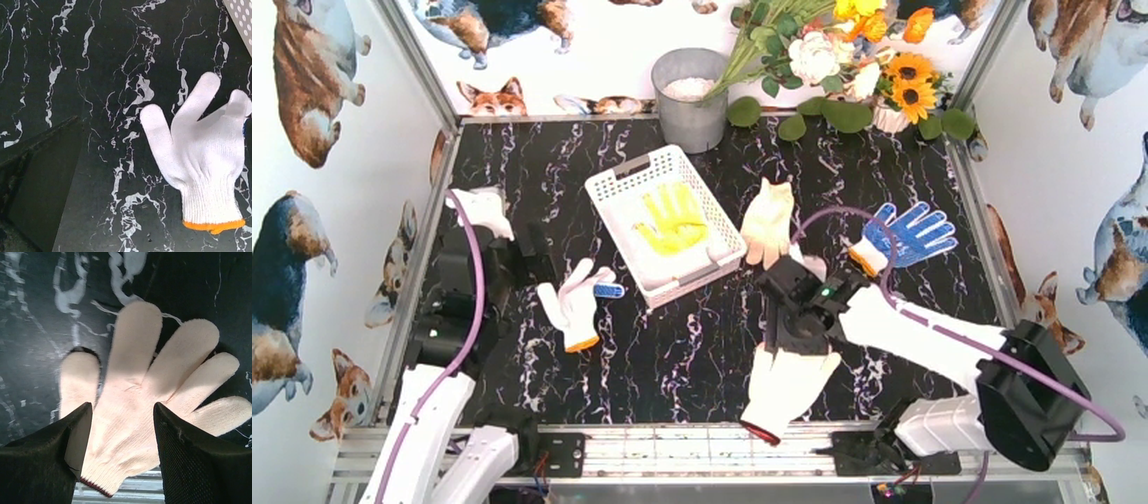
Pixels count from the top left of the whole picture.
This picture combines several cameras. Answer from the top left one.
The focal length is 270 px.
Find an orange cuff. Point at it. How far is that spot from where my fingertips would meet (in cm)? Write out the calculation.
Where the fingertips would meet: pixel (163, 123), depth ≈ 14.9 cm
Orange cuff: pixel (213, 226), depth ≈ 29.8 cm
Forward = object depth - fingertip depth = 29.8 - 14.9 = 14.9 cm
Right of the fingertips ≈ 5.6 cm
Down from the fingertips ≈ 13.4 cm
Total distance = sqrt(forward^2 + right^2 + down^2) = sqrt(14.9^2 + 5.6^2 + 13.4^2) = 20.8 cm
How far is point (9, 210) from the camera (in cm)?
8.2
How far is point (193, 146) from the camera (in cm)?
30.7
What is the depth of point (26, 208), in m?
0.09
